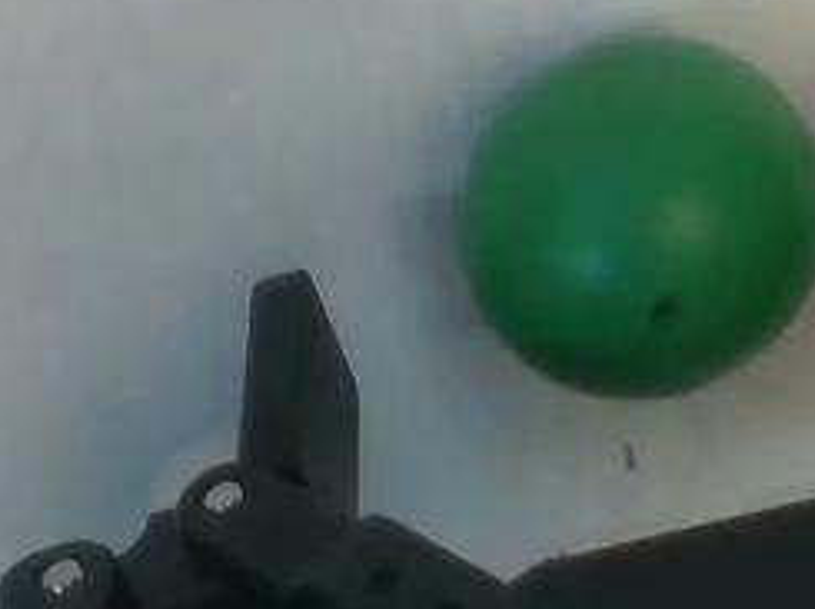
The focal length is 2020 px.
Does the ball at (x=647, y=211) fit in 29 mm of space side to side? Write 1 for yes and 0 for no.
0
